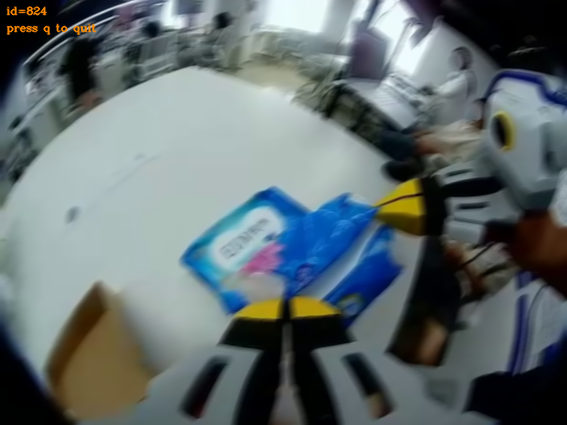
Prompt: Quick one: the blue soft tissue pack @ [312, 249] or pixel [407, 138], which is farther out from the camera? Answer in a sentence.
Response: Pixel [407, 138] is farther.

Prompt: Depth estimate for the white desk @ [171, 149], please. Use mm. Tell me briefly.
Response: About 360 mm.

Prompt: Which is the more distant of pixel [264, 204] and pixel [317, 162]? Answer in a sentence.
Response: The more distant is pixel [317, 162].

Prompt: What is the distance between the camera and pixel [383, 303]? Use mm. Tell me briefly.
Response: Around 266 mm.

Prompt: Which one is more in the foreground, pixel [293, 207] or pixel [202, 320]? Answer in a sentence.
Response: It's pixel [202, 320].

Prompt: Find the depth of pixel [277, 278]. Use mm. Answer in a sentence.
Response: That's 121 mm.

